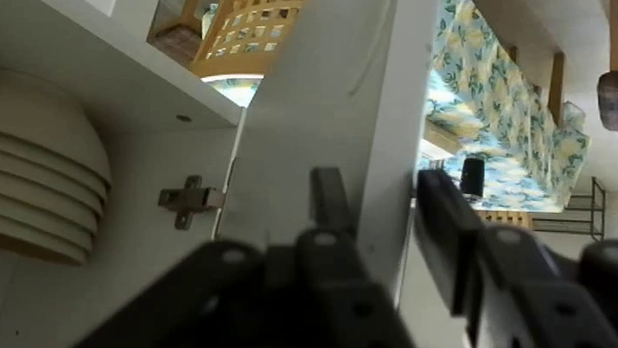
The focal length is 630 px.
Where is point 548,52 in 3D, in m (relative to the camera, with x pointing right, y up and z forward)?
(1.101, 0.565, 2.988)

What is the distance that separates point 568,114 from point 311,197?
301.6 cm

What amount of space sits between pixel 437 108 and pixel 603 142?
2392mm

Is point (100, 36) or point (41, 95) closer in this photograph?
point (100, 36)

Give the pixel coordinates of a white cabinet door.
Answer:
(307,87)

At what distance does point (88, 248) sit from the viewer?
56.7cm

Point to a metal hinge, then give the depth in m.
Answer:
(191, 201), 0.538 m

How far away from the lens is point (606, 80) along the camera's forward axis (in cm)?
237.6

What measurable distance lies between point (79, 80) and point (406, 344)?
48.6cm

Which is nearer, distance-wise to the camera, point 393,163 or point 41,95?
point 393,163

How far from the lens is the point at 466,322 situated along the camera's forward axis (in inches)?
5.49

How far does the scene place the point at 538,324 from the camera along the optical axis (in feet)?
0.321

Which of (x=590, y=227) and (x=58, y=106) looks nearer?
(x=58, y=106)

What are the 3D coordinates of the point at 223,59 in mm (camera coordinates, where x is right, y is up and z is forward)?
(-232, 310, 1688)

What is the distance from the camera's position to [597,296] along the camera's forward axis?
0.122 m

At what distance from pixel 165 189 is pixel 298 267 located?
467mm

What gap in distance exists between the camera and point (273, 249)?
133 millimetres

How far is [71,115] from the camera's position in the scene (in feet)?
1.786

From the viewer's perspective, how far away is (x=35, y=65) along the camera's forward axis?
50.2cm
